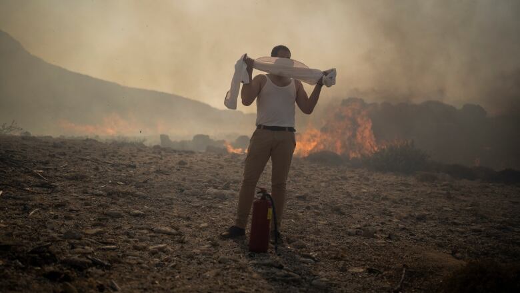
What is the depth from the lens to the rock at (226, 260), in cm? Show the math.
Opposite edges: (217, 260), (233, 260)
Physical span across the line of sight: about 16.3 cm
Span in the image = 233 - 217 = 16 px
Focal length: about 310 px
Depth = focal length * physical span / span in the image = 310 * 16.3 / 16 = 315.8 cm
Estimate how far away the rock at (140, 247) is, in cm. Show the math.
Opposite edges: (132, 246), (147, 246)
Physical span across the line of sight: about 16.5 cm
Span in the image = 147 - 132 = 15 px
Depth = focal length * physical span / span in the image = 310 * 16.5 / 15 = 341.0 cm
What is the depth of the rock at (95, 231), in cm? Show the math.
Opposite edges: (84, 231), (104, 230)
Physical span across the line of sight: about 21.9 cm
Span in the image = sqrt((104 - 84)^2 + (231 - 230)^2) = 20 px
Depth = focal length * physical span / span in the image = 310 * 21.9 / 20 = 339.4 cm
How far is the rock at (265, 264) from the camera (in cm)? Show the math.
Opposite edges: (250, 261), (283, 266)
Physical span across the line of sight: about 34.0 cm
Span in the image = sqrt((283 - 250)^2 + (266 - 261)^2) = 33 px
Depth = focal length * physical span / span in the image = 310 * 34.0 / 33 = 319.4 cm
